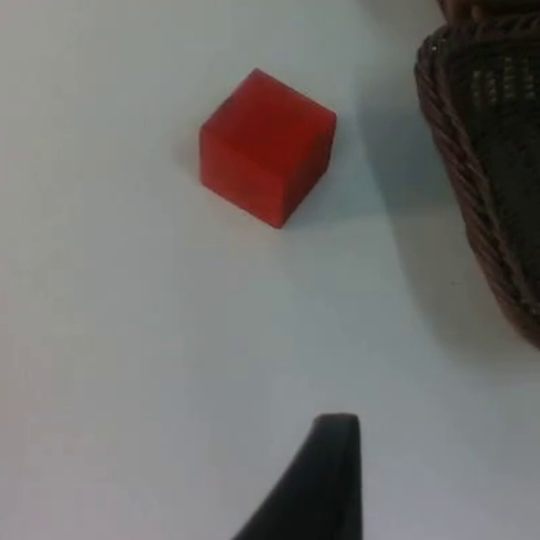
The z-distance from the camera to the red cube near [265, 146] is 40.1 centimeters.
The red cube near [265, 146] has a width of 6.7 centimeters.
